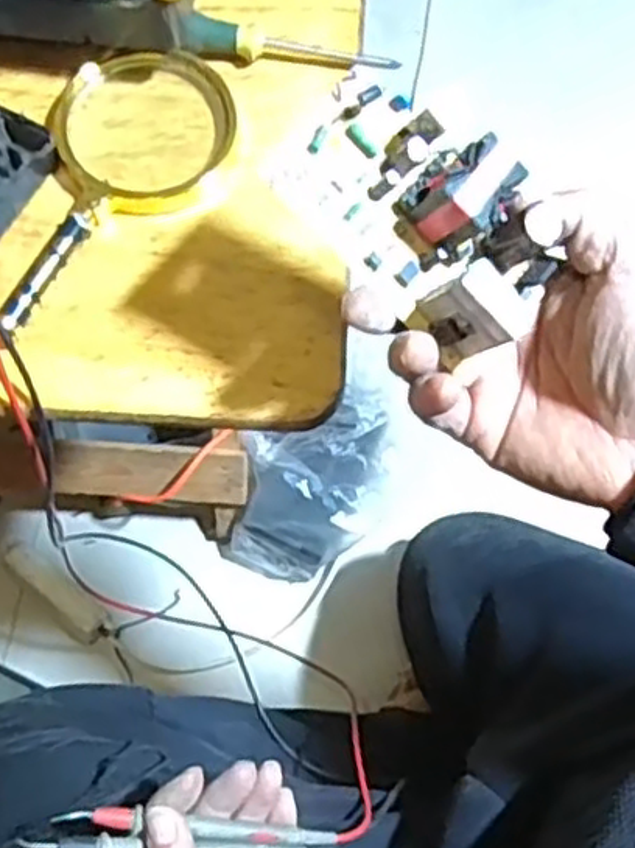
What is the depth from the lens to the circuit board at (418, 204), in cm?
35.7
